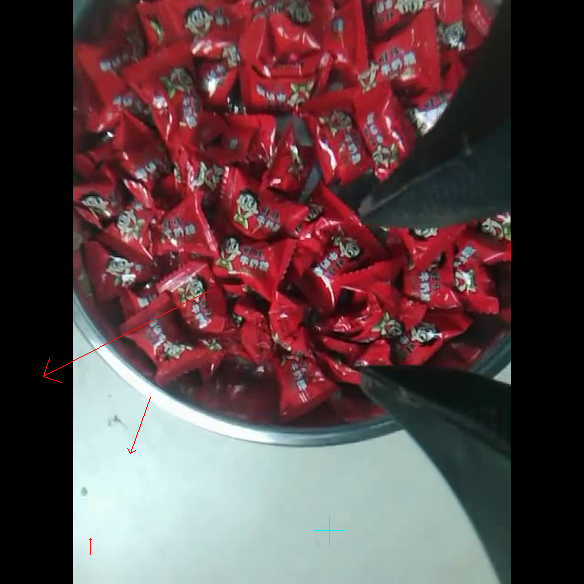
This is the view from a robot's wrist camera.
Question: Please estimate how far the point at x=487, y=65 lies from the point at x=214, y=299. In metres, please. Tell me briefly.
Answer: 0.161 metres or so.

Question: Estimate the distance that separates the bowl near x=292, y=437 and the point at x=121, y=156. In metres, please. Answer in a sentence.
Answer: I'd say 0.144 metres.

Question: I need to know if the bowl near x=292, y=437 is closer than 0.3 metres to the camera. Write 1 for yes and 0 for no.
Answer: 1

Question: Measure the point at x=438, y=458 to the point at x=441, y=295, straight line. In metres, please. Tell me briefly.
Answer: Roughly 0.132 metres.

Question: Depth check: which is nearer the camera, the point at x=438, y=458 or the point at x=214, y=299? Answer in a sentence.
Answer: The point at x=438, y=458 is closest.

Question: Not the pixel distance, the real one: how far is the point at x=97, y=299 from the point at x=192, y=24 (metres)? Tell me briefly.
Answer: Best guess: 0.129 metres.

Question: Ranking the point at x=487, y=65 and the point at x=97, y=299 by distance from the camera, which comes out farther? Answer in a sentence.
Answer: I think the point at x=97, y=299.

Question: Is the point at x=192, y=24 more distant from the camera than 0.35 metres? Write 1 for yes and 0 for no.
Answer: 0

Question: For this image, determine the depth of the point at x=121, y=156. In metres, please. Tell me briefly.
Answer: About 0.196 metres.

